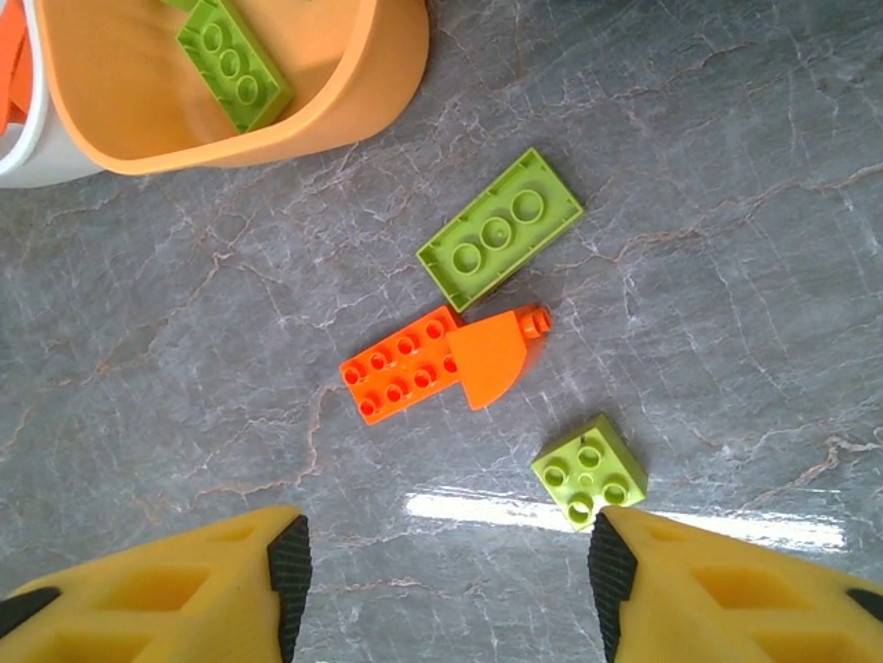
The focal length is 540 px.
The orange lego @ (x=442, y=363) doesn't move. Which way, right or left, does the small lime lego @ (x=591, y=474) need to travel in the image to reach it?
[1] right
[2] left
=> [2] left
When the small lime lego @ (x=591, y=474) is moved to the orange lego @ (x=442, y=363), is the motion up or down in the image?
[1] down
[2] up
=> [2] up
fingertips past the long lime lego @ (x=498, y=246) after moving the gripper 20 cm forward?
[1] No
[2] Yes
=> [2] Yes
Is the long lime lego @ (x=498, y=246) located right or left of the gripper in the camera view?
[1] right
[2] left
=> [1] right
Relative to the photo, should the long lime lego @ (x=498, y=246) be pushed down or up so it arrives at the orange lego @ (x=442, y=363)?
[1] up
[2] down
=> [2] down
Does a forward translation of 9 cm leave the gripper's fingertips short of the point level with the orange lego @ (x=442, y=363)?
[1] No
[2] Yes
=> [2] Yes
